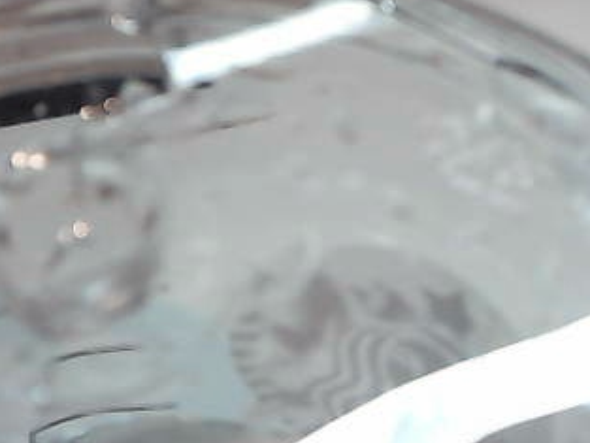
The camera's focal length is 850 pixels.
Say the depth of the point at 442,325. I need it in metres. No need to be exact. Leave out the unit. 0.19
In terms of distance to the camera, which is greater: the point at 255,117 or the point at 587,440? point at 255,117
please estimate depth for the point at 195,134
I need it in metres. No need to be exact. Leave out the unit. 0.22
